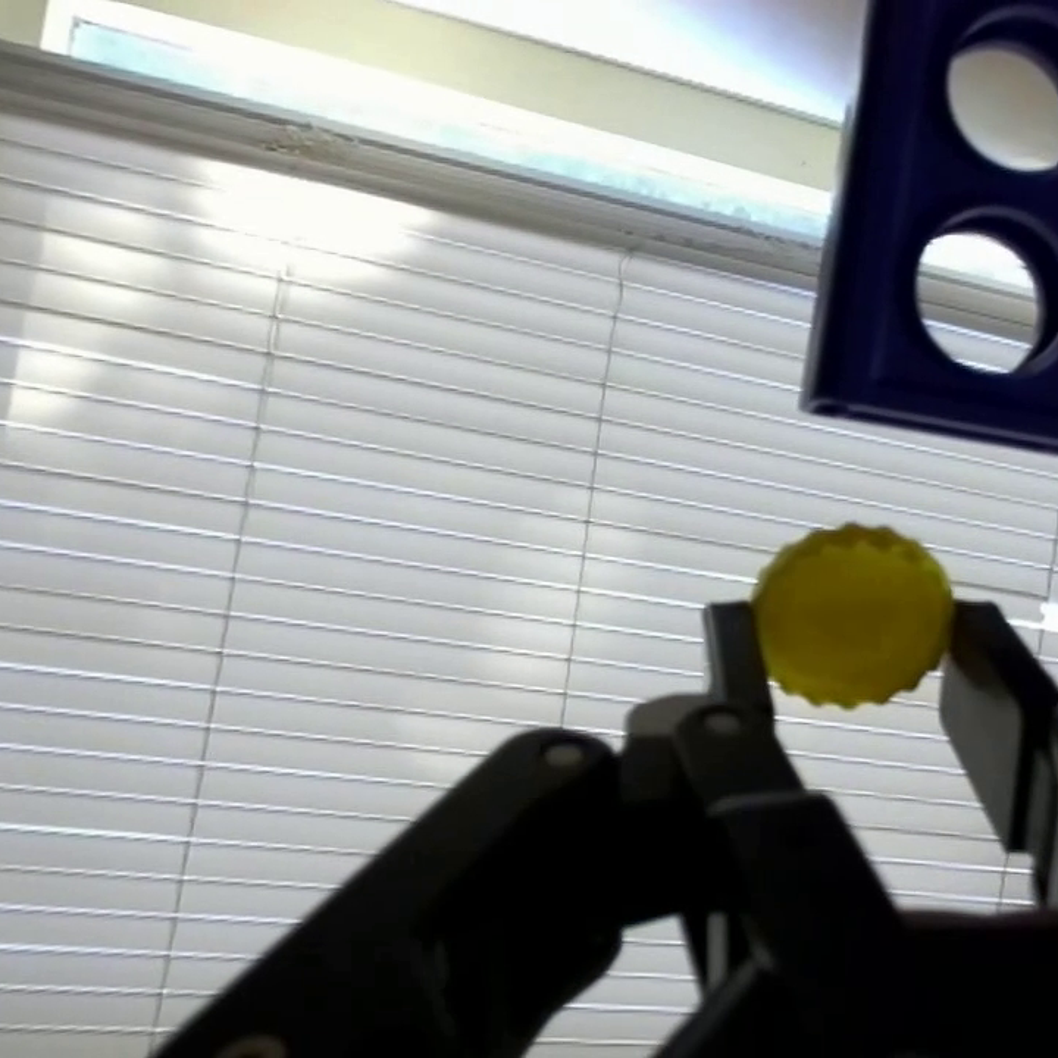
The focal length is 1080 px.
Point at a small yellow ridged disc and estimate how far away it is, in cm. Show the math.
Position in the image: (850, 600)
Edges: (757, 634), (952, 595)
Size in the image = sqrt((952 - 757)^2 + (634 - 595)^2) = 199 px
Actual size: about 2.9 cm
Depth = focal length * actual size / size in the image = 1080 * 2.9 / 199 = 15.7 cm
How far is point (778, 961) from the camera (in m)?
0.08
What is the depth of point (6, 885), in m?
0.57
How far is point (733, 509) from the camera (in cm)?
67.7
